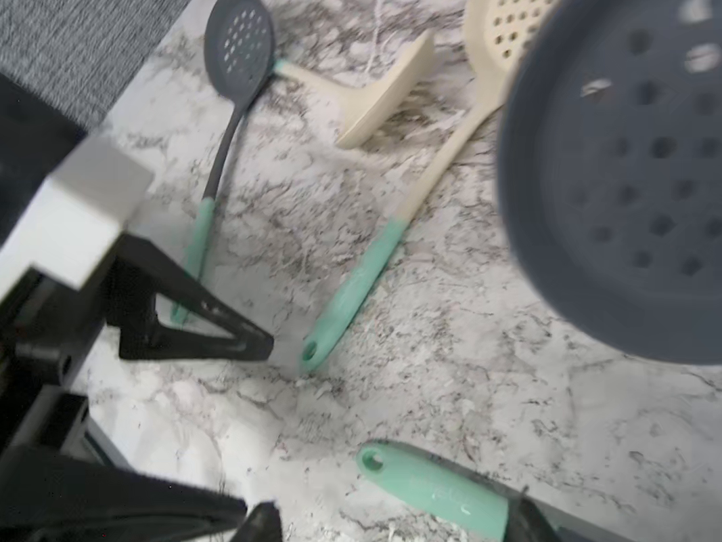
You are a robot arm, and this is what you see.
Prompt: I need the actual distance from point (609,437) to point (367,493), not the on-screen one. I need it in centimetres.
Response: 13.0

Prompt: Between point (431,284) and point (217,142), how far is it? I need it in centimetres.
Response: 31.0

Prompt: I need the actual distance from point (671,248) to point (590,35), not the on-screen one. I need it in centimetres.
Response: 5.8

Prompt: What's the z-distance of point (431,284) from the camera? I need it in centimetres.
Response: 28.9

Prompt: I need to know which of point (217,142) and point (671,248) is farther from the camera.
Response: point (217,142)

Prompt: Distance of point (590,35) from the lens? I need it in centimetres.
Response: 10.3

Prompt: Find the distance between point (367,493) and the camera. I need it in centimetres.
Response: 25.2

